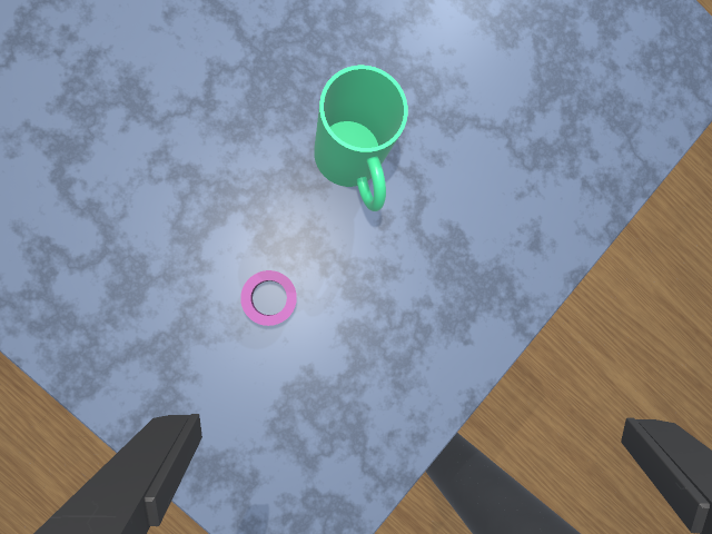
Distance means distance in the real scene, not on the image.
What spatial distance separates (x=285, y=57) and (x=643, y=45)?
388 millimetres

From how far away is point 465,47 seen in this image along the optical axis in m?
0.484

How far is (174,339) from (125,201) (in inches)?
5.29

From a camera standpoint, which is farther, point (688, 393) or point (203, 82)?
point (688, 393)

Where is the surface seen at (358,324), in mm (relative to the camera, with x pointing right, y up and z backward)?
(3, -55, -450)

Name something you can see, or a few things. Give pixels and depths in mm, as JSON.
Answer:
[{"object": "mug", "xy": [362, 122], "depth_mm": 455}]

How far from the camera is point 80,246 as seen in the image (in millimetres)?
423

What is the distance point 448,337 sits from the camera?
46.0 cm

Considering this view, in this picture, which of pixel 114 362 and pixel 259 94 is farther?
pixel 259 94

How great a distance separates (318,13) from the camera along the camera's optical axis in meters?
0.466

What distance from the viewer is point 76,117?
0.430 metres

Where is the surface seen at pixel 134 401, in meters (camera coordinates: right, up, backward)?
(-0.199, -0.120, -0.419)

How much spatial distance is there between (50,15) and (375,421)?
0.484 metres

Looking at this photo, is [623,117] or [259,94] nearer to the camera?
[259,94]

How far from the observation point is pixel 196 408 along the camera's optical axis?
1.396ft

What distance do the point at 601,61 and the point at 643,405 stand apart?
3.363 feet

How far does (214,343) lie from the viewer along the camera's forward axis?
432 mm

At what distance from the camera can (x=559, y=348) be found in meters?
1.186
